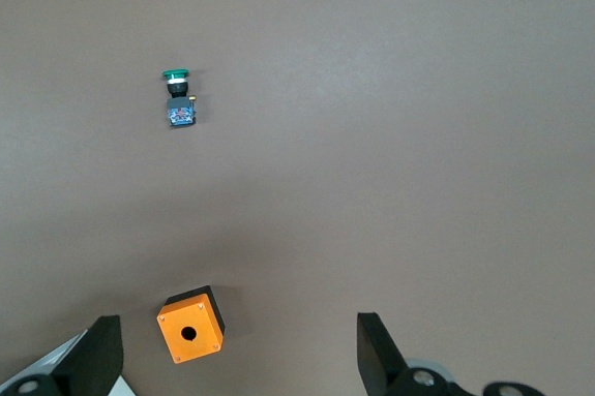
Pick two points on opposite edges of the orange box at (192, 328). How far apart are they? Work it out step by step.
True size: about 9.5 cm
Edge pixels: (180, 293), (202, 354)
Apparent size = sqrt((202 - 180)^2 + (354 - 293)^2) = 65 px
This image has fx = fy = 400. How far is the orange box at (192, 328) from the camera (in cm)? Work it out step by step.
Distance = focal length * true size / apparent size = 400 * 9.5 / 65 = 58.5 cm
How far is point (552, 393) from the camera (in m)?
0.645
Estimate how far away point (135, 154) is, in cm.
60.0
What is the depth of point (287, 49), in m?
0.575
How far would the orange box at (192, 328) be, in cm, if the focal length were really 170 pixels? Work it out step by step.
Distance = focal length * true size / apparent size = 170 * 9.5 / 65 = 24.8 cm
